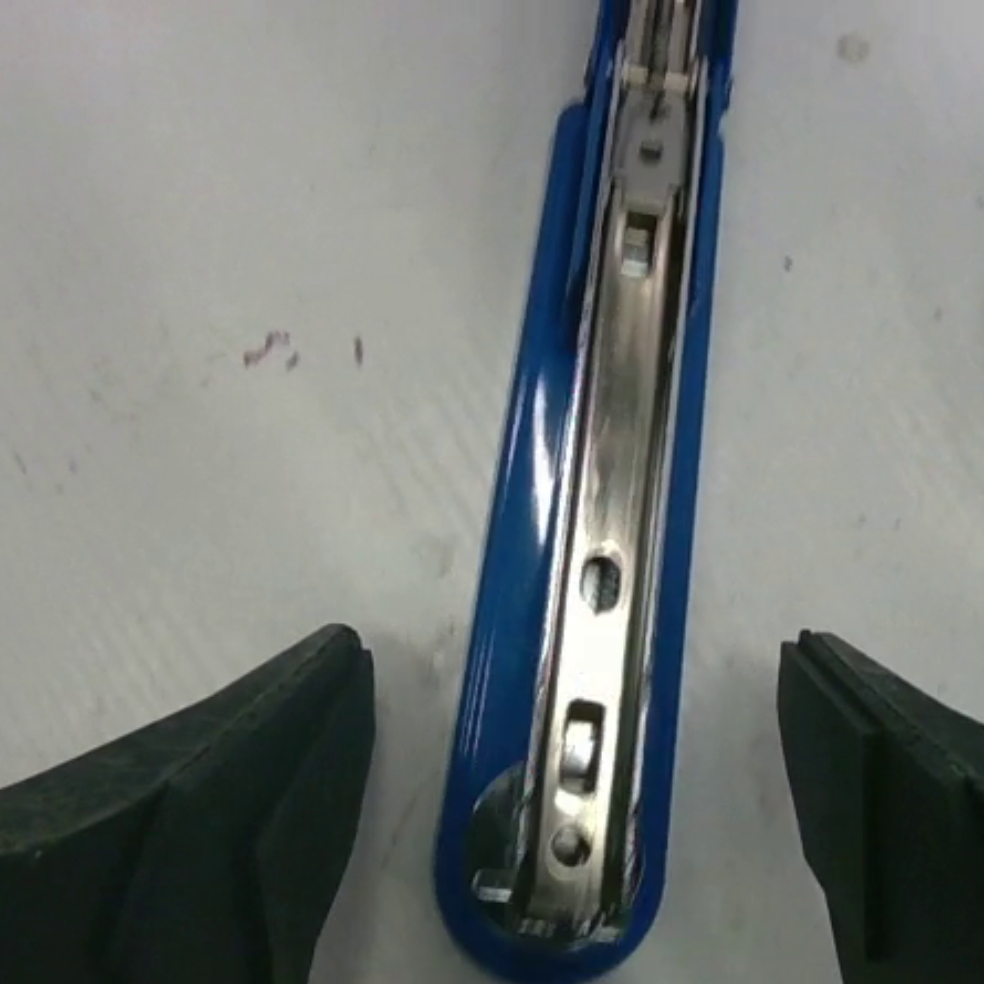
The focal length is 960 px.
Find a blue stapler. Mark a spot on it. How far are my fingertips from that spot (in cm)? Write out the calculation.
Where the fingertips would meet: at (575, 647), depth ~ 14.9 cm
Blue stapler: at (558, 775), depth ~ 13.5 cm
Ahead = object depth - fingertip depth = 13.5 - 14.9 = -1.4 cm
Right of the fingertips ~ -0.2 cm
Down from the fingertips ~ 1.6 cm
Distance = sqrt(ahead**2 + right**2 + down**2) = sqrt((-1.4)**2 + (-0.2)**2 + 1.6**2) = 2.1 cm
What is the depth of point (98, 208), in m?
0.171
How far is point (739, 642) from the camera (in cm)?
16.8
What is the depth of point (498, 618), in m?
0.160
